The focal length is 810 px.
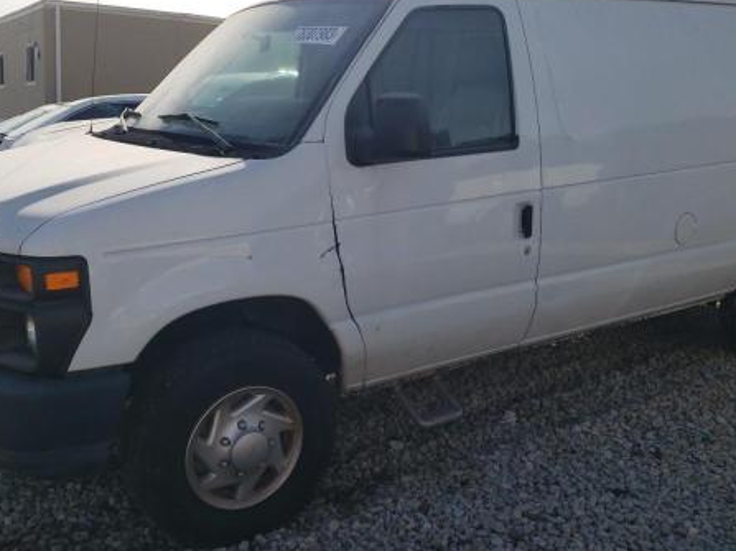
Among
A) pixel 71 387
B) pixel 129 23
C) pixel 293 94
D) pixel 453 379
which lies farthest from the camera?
pixel 129 23

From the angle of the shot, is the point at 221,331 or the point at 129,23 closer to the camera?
the point at 221,331

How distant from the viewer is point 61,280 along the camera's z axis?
2.70 m

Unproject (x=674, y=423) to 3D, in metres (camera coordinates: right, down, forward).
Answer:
(1.63, 0.78, 4.30)

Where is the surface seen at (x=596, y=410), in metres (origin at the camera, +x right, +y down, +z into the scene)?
(1.26, 0.74, 4.45)

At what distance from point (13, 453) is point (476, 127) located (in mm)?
2247

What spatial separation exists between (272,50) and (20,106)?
2631cm

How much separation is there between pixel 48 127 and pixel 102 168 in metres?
6.33

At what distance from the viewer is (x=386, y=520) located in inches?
134

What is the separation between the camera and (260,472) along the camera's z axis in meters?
3.21

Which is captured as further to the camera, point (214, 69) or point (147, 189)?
point (214, 69)

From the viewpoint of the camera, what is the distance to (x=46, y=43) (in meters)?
23.3

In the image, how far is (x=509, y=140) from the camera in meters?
3.64

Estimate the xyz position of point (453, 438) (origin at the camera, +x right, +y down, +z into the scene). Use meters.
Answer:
(0.44, 0.82, 4.14)

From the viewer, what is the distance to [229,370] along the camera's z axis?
301 cm

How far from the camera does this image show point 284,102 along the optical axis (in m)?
3.33

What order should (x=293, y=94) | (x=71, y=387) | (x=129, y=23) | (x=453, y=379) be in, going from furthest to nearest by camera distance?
1. (x=129, y=23)
2. (x=453, y=379)
3. (x=293, y=94)
4. (x=71, y=387)

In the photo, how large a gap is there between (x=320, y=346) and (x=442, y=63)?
135 cm

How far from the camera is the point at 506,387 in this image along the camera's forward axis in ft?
15.7

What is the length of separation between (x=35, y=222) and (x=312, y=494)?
1.53 meters

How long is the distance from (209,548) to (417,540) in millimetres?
807

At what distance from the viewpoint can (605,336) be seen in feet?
18.7

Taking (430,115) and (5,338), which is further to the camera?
(430,115)
